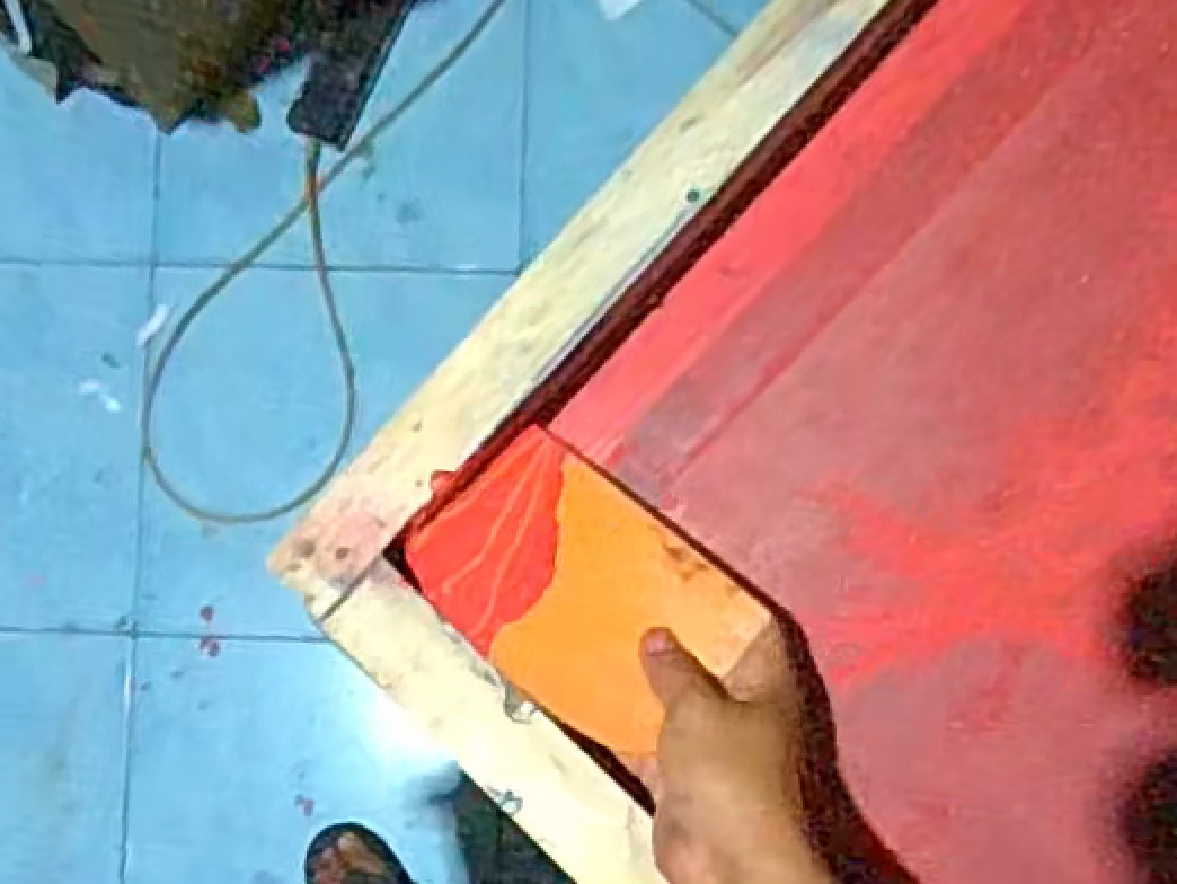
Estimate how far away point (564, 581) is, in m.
0.546
